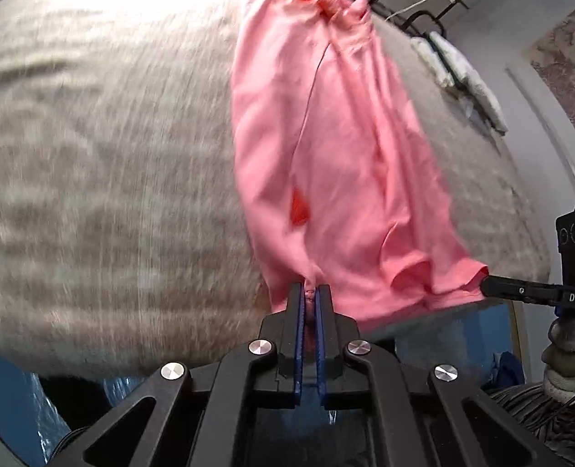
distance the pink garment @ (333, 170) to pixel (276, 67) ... 9.9 cm
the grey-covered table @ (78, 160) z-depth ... 12.4 cm
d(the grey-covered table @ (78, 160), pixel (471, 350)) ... 98.7 cm
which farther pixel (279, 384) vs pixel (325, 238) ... Pixel (325, 238)
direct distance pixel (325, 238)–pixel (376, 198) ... 5.8 cm
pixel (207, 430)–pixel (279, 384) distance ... 2.7 cm
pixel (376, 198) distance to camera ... 19.7 cm
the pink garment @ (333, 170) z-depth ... 19.1 cm
